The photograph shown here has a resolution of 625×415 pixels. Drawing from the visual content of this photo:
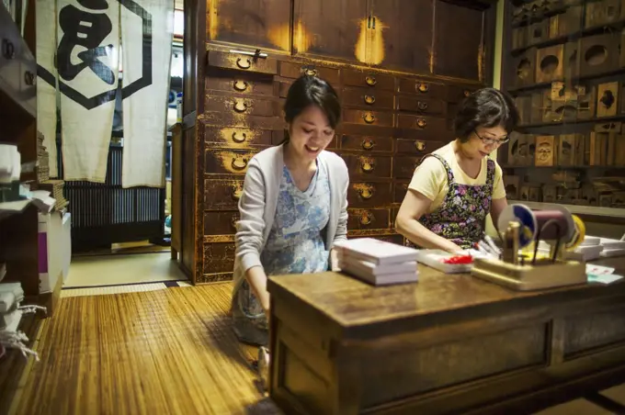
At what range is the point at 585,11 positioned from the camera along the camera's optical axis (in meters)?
3.15

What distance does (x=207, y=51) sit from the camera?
2672mm

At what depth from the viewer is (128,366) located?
5.16ft

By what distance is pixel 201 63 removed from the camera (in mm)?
2674

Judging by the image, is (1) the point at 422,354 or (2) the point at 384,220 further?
(2) the point at 384,220

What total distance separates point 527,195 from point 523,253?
8.80ft

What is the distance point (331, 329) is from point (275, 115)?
2243mm

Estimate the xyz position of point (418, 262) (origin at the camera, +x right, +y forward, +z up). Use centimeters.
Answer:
(30, 128, -15)

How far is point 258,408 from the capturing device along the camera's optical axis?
1.30 m

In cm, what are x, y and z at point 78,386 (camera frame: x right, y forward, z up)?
(-73, 142, -56)

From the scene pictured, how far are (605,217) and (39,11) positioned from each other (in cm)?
402

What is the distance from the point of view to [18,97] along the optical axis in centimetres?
148

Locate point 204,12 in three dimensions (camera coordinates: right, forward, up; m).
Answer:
(-0.64, 2.68, 1.15)

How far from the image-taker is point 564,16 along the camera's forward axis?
129 inches

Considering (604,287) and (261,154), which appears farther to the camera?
(261,154)

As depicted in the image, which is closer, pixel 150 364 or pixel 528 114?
pixel 150 364

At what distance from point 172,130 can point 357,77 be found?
1406 millimetres

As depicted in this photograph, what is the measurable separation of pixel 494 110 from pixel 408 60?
1920mm

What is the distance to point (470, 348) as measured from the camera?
3.26 ft

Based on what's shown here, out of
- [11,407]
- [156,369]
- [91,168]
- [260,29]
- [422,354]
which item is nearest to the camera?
[422,354]

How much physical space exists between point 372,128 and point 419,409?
246 cm

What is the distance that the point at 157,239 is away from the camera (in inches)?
159

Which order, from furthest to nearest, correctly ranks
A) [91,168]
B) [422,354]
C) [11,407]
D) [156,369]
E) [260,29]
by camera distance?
1. [91,168]
2. [260,29]
3. [156,369]
4. [11,407]
5. [422,354]
